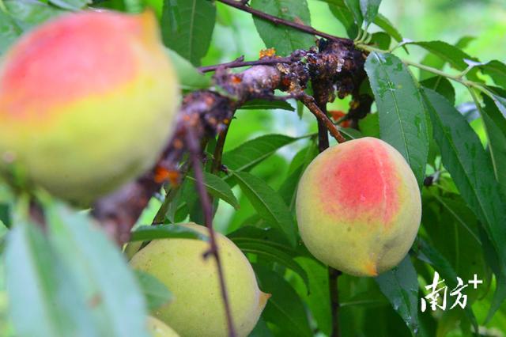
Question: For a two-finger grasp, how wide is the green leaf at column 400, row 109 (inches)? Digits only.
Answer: 1.0

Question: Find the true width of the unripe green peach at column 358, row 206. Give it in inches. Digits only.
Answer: 2.4

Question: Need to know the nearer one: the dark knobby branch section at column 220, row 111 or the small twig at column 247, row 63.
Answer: dark knobby branch section

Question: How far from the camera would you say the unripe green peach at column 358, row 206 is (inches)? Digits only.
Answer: 21.9

